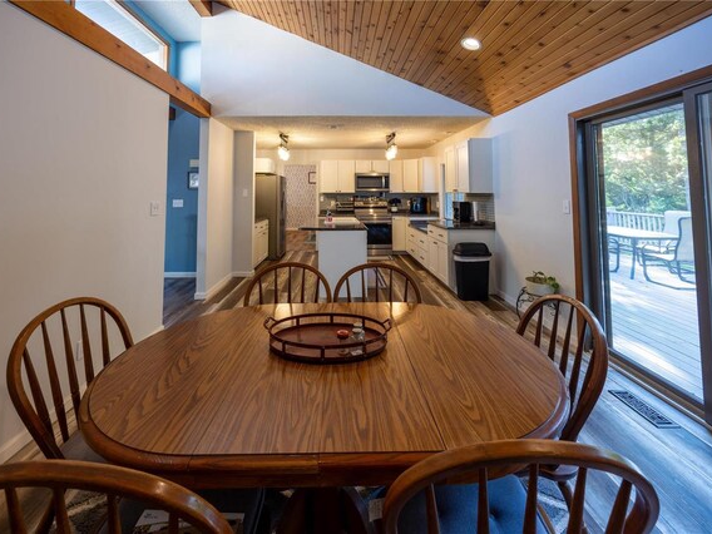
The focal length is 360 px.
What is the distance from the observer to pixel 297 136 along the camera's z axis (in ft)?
20.2

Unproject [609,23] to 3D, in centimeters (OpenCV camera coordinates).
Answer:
(161, -155, 233)

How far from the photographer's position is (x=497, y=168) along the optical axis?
4.51 metres

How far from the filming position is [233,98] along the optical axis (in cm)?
453

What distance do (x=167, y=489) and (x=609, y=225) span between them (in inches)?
131

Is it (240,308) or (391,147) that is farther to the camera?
(391,147)

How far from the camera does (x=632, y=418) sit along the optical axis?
2.07 metres

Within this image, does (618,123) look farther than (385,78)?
No

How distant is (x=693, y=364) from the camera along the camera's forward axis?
2.28 meters

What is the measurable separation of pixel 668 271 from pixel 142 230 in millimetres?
3783

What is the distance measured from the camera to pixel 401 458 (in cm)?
68

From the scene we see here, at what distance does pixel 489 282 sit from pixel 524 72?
2.42 meters

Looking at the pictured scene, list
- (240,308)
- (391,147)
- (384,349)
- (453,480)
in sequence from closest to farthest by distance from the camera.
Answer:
(453,480) < (384,349) < (240,308) < (391,147)

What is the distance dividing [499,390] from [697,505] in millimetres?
1303

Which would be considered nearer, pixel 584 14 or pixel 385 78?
pixel 584 14

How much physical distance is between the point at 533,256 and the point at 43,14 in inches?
164

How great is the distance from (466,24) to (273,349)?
3.11 m

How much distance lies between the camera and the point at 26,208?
5.80ft

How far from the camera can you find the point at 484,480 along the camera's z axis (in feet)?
1.75

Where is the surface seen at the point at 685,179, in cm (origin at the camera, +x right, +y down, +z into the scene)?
(194, -51, 219)

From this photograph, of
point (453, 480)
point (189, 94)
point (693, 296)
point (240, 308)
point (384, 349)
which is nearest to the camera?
point (453, 480)

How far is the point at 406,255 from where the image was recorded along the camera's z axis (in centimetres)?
772

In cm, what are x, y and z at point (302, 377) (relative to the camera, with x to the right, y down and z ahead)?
(-15, 31, 98)
